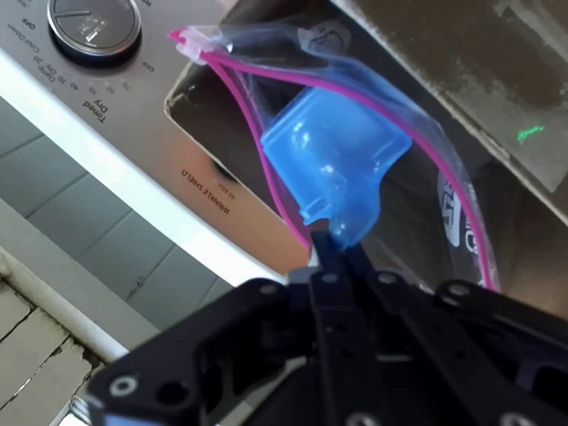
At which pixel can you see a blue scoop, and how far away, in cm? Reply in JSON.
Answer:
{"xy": [333, 141], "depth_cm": 15.7}

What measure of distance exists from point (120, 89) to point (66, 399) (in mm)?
337

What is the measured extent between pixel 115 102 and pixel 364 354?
0.313m

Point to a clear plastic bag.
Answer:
(260, 69)

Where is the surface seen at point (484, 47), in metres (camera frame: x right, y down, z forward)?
(0.087, -0.073, 0.198)

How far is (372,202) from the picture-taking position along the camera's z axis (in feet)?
0.509

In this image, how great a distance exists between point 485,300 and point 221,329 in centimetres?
7.1

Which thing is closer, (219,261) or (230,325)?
(230,325)

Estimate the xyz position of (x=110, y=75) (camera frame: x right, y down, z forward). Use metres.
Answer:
(-0.139, -0.111, 0.340)

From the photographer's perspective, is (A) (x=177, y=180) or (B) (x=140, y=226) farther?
(B) (x=140, y=226)

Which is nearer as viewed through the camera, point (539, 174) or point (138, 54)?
point (539, 174)

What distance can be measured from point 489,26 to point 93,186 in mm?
569

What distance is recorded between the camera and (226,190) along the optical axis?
0.358 meters

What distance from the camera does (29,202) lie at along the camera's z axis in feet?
1.805

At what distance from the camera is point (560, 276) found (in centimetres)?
23.6

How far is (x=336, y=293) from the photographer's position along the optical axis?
12.2cm

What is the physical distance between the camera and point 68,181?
1.983 feet

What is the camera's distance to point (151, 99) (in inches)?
13.74

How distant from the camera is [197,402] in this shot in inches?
3.37
